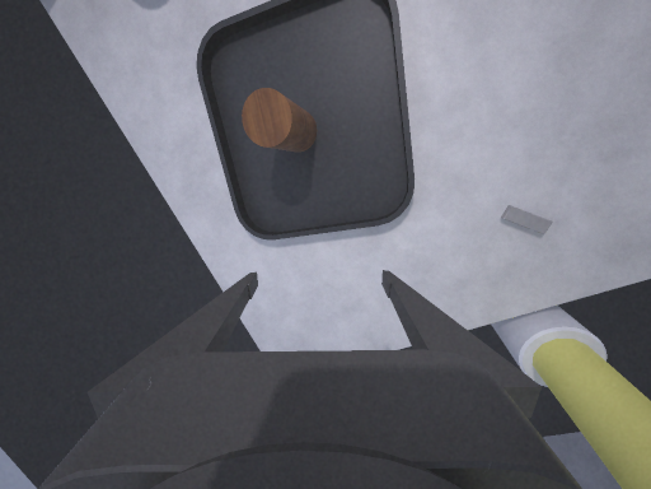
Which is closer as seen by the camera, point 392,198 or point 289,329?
point 392,198

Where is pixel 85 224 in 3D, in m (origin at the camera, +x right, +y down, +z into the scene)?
(-1.397, -0.115, 1.483)

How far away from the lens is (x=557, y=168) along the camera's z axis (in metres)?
0.272

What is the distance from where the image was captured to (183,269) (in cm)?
141.4

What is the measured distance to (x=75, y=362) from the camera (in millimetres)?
1897

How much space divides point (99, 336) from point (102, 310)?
0.788ft

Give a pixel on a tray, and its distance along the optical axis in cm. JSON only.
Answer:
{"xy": [341, 99], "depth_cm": 29.7}

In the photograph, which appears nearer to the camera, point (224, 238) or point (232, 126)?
point (232, 126)

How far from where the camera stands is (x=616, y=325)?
100.7 centimetres

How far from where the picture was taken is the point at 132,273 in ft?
4.950

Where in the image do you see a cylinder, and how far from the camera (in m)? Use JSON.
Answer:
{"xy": [277, 121], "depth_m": 0.233}

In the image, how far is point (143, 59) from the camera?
0.339m

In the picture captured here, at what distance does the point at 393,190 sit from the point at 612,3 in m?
0.245

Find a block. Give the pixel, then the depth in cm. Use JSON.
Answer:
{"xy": [527, 219], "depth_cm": 28.4}

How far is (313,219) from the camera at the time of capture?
13.64 inches

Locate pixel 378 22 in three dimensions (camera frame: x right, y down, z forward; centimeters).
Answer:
(5.6, -23.4, 26.8)

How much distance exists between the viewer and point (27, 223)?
62.56 inches

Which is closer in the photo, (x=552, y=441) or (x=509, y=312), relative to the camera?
(x=509, y=312)

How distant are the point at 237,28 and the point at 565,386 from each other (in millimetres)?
527

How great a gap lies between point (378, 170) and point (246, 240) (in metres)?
0.215
